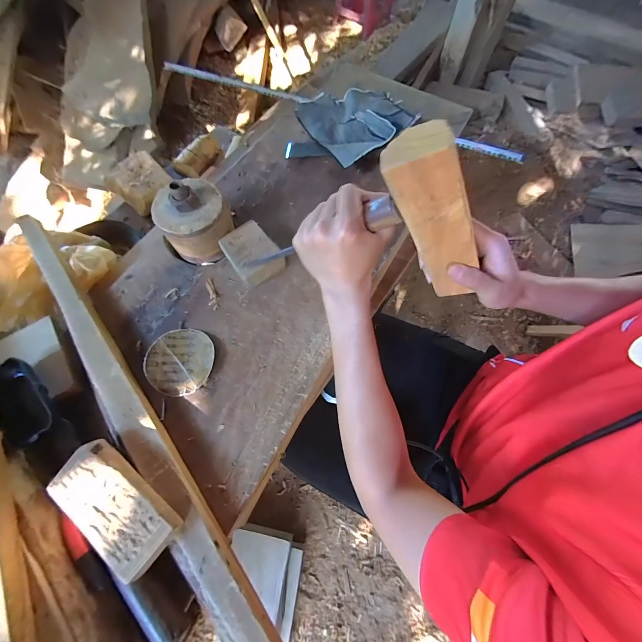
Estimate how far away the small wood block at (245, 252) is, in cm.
44.4
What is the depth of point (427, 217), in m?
0.271
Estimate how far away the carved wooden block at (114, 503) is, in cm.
30.4
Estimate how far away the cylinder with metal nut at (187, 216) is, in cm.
43.2
